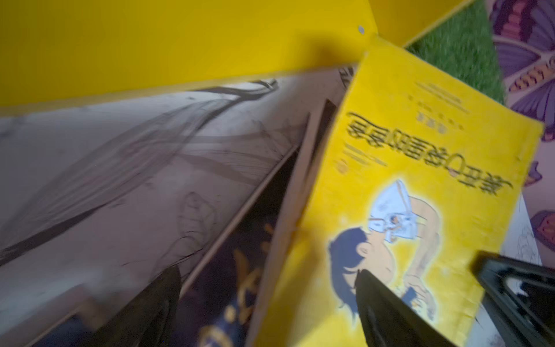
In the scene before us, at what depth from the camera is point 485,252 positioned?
5.21 inches

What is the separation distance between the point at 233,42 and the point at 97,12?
0.10m

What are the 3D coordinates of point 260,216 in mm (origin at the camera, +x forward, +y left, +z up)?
(139, 4, -31)

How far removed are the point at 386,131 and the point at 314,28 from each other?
15.0 centimetres

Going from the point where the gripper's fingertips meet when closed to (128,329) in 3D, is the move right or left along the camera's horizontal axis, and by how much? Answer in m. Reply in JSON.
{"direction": "left", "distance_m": 0.043}

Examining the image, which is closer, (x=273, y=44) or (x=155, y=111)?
(x=155, y=111)

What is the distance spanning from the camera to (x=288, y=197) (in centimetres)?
15.0

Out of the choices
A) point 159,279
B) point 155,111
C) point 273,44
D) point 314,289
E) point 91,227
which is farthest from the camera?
point 273,44

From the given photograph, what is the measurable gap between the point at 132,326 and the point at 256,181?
0.13 metres

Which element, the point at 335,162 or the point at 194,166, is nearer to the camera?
the point at 335,162

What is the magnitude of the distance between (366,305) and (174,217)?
13.6 cm

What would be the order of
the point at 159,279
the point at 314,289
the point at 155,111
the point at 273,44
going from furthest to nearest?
the point at 273,44 > the point at 155,111 > the point at 314,289 > the point at 159,279

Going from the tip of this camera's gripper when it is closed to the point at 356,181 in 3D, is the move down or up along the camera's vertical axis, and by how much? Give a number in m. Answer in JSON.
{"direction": "up", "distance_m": 0.044}

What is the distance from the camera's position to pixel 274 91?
19.9 cm

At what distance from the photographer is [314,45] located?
21.0 centimetres

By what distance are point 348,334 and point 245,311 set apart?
63 millimetres

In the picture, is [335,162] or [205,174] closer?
[335,162]

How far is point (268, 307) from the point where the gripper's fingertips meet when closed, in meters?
0.03

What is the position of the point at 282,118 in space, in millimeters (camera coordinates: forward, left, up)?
(198, -17, 49)

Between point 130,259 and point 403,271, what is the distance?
0.19 m

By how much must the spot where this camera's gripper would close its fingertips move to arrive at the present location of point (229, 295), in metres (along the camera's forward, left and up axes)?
(0.019, 0.020, -0.018)

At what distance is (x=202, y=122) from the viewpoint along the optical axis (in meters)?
0.17

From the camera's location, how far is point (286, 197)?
6.03 inches

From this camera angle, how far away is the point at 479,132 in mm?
136

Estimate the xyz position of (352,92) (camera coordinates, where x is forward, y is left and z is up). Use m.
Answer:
(0.127, -0.057, 0.047)

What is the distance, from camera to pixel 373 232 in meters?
0.12

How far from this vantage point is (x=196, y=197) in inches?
6.32
